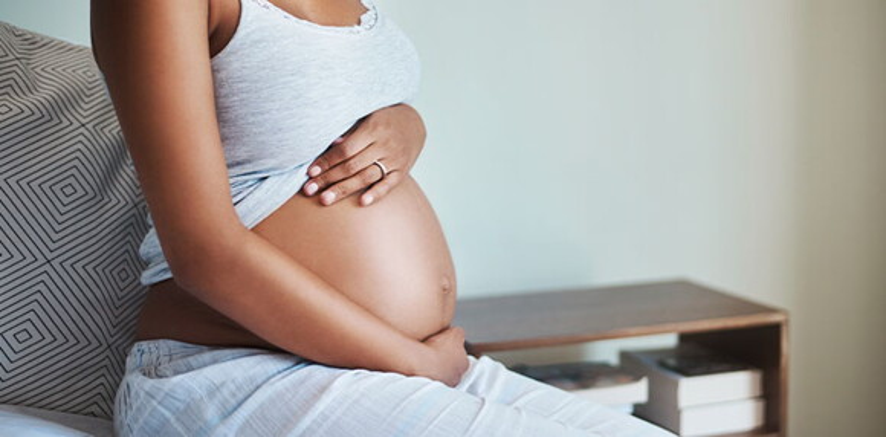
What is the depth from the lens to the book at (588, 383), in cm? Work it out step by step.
Opposite edges: (512, 366), (633, 410)
Actual span parallel to the image plane ≈ 21.1 cm
Span in pixels = √((633 - 512)² + (410 - 366)²) = 129 px
Focal length ≈ 1030 px
Distance = focal length · actual span / span in pixels = 1030 · 21.1 / 129 = 168.5 cm
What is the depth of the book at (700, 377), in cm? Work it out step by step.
Opposite edges: (620, 352), (762, 393)
Actual span parallel to the image plane ≈ 24.4 cm
Span in pixels = √((762 - 620)² + (393 - 352)²) = 148 px
Distance = focal length · actual span / span in pixels = 1030 · 24.4 / 148 = 169.8 cm
